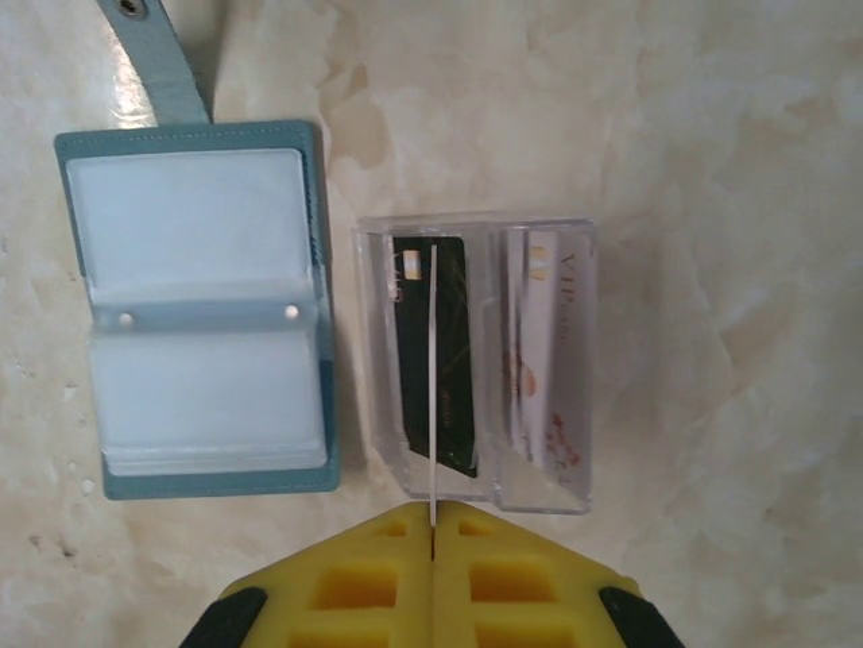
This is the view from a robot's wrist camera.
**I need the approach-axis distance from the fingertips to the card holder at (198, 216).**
14.4 centimetres

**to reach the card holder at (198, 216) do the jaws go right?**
no

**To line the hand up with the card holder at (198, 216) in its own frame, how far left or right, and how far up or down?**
left 9.4 centimetres, then up 2.1 centimetres

